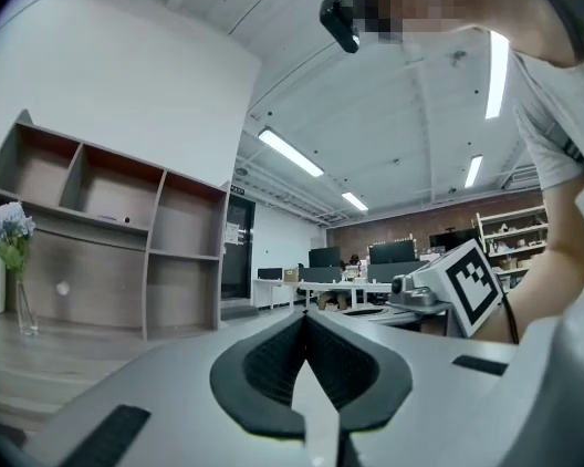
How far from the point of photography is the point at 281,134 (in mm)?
2377

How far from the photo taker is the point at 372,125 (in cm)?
205.7

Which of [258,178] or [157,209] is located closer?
[157,209]

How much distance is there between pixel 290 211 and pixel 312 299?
2679 mm

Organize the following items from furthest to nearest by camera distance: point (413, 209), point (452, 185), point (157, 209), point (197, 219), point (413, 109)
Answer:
point (413, 209)
point (452, 185)
point (413, 109)
point (197, 219)
point (157, 209)

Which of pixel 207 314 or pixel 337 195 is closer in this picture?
pixel 207 314

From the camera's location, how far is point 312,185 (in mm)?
3845

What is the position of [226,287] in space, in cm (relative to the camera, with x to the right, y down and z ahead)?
(-149.9, 120.7, 357.4)

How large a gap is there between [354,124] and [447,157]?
214.3 cm

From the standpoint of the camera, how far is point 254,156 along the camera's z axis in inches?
103.62

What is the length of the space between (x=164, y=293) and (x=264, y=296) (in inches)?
149.66

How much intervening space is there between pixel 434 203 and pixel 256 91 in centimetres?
528.0

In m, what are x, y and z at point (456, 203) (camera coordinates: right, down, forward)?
(4.748, -0.917, 3.524)

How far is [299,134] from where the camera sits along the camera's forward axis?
237.4cm

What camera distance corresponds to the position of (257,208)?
4369 millimetres

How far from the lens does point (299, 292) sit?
4.871 m

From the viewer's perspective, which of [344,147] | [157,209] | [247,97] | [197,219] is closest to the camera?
[157,209]

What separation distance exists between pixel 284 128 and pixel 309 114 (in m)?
0.439

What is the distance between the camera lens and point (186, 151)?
693mm

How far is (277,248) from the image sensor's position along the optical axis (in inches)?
181.55

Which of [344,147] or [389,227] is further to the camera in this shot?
[389,227]

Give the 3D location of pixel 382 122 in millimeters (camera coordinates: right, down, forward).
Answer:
(1289, -1645, 1971)

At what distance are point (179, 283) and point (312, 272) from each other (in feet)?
7.961
